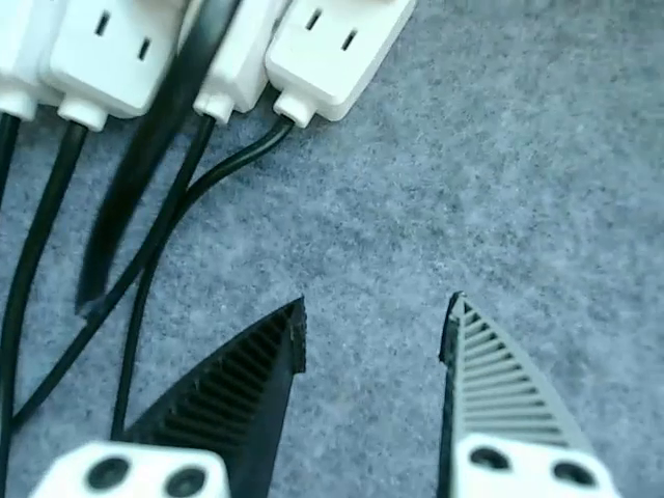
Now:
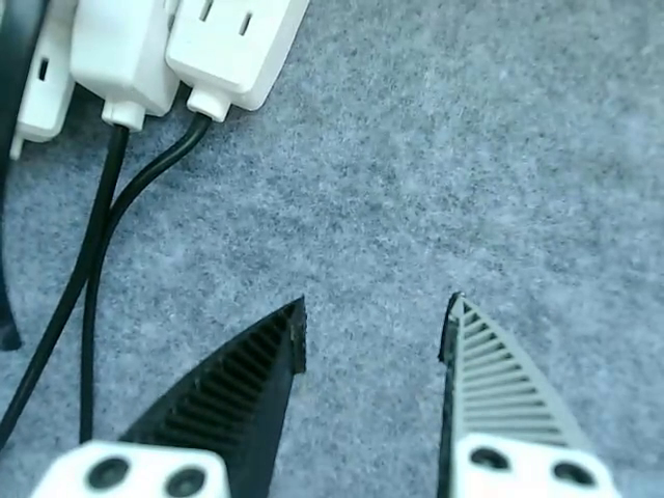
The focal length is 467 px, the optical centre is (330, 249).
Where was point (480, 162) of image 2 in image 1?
[542, 205]
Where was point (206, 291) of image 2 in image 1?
[261, 288]
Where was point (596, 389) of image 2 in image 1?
[615, 435]
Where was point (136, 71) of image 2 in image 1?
[241, 68]
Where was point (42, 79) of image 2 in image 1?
[140, 59]
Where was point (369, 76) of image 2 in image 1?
[449, 107]
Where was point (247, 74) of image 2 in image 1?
[342, 88]
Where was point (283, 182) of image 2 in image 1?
[351, 194]
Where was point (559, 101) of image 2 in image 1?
[624, 160]
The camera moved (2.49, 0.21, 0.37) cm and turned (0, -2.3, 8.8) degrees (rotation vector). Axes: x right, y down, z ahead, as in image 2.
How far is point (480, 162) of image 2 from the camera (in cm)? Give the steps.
Match in image 1: (542, 205)
Lens distortion: small
Corrected for the turn = (542, 205) rotated by (0, 2.3, -8.8) degrees = (555, 170)
Shift in x = 555 - 480 = 75 px
Pixels from centre = 555 - 330 = 225 px
Depth = (focal length · move right - pixels from centre · move ahead) / shift = (467 · 2.49 - 225 · 0.37) / 75 = (1162.83 - 83.25) / 75 = 1079.58 / 75 = 14.4 cm
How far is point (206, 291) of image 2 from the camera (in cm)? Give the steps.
Match in image 1: (261, 288)
Lens distortion: small
Corrected for the turn = (261, 288) rotated by (0, 2.3, -8.8) degrees = (287, 296)
Shift in x = 287 - 206 = 81 px
Pixels from centre = 287 - 330 = -43 px
Depth = (focal length · move right - pixels from centre · move ahead) / shift = (467 · 2.49 - (-43) · 0.37) / 81 = (1162.83 - (-15.91)) / 81 = 1178.74 / 81 = 14.6 cm
